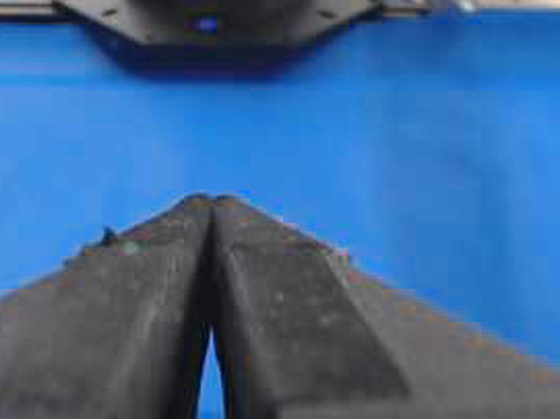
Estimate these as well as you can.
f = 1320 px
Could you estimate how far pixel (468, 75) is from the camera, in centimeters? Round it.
76 centimeters.

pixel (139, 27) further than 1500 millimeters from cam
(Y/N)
N.

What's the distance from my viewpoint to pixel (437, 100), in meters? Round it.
0.74 meters.

